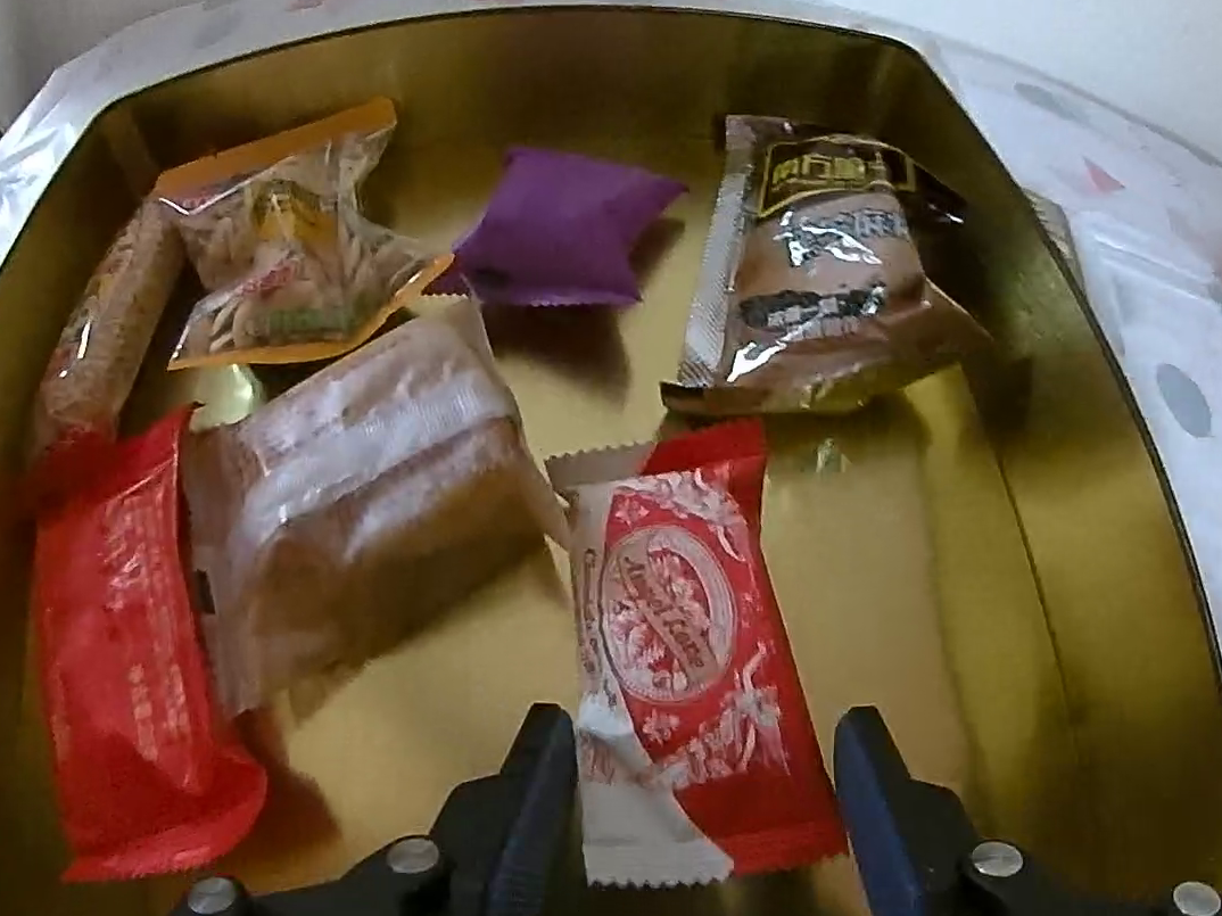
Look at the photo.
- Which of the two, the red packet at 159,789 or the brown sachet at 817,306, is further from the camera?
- I'd go with the brown sachet.
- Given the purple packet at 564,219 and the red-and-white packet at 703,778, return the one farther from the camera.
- The purple packet, it's more distant.
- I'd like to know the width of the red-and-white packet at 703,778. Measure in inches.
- 1.5 inches
